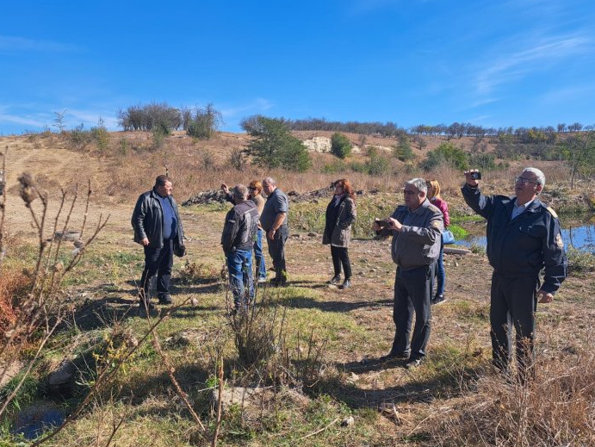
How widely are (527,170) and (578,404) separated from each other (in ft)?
5.52

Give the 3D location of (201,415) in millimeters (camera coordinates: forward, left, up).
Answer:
(3574, 747, -1500)

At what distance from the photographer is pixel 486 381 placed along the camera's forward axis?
11.0 feet

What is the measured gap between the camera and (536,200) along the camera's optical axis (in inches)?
141

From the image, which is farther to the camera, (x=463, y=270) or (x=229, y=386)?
(x=463, y=270)

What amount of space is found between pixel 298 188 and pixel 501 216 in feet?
55.9

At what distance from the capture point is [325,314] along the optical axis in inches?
227

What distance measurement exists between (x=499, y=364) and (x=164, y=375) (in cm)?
299

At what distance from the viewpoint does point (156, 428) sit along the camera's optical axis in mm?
3435

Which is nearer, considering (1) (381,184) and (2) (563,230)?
(2) (563,230)

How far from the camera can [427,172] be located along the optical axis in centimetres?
2876

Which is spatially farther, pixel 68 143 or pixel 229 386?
pixel 68 143

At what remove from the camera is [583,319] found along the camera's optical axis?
5.54 m

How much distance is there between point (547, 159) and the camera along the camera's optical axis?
53811 mm

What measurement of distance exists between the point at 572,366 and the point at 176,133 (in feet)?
154

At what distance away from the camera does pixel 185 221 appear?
1388 cm

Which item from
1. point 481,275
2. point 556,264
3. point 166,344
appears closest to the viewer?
point 556,264

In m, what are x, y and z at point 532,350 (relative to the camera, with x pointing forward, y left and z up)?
(3.70, -1.92, -1.04)

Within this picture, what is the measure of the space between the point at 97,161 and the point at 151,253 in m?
26.7

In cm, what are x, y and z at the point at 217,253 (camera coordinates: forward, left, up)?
(955, 169, -63)

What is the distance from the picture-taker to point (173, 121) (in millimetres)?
48425

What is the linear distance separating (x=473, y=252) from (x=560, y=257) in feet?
25.8

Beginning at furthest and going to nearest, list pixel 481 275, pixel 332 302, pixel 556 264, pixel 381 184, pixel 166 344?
pixel 381 184
pixel 481 275
pixel 332 302
pixel 166 344
pixel 556 264
